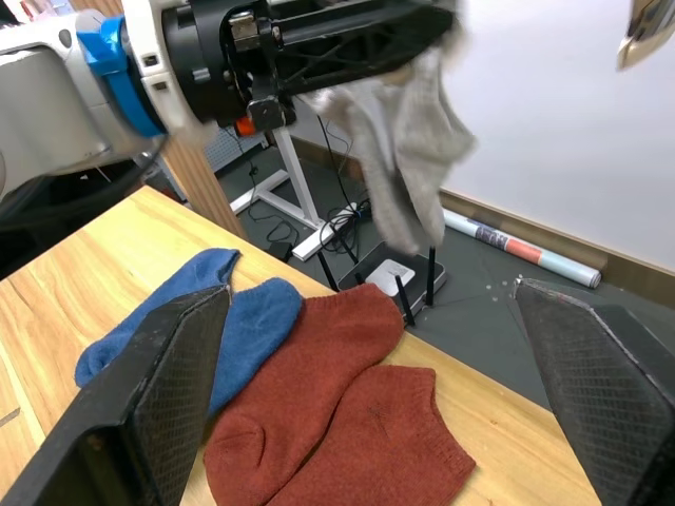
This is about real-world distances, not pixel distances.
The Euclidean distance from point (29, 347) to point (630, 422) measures 537 millimeters.
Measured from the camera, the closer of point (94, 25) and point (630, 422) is point (630, 422).
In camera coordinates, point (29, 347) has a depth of 439 millimeters.
